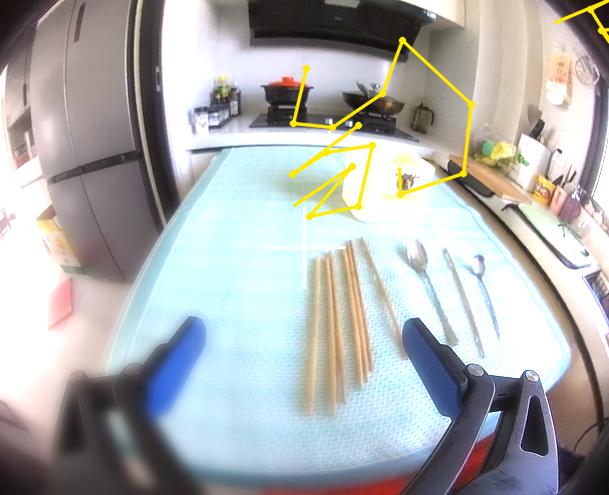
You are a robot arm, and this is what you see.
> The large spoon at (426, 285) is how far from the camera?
~33.3 cm.
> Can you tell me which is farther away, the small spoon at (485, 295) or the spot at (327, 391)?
The small spoon at (485, 295).
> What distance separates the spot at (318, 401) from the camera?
~20.3 cm.
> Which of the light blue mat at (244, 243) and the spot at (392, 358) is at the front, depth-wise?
The spot at (392, 358).
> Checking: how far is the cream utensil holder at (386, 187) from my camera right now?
~40.3 cm.
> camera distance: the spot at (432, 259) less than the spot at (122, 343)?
No.
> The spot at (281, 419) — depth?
~18.6 cm.
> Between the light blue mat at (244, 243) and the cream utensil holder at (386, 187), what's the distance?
~27.4 cm.
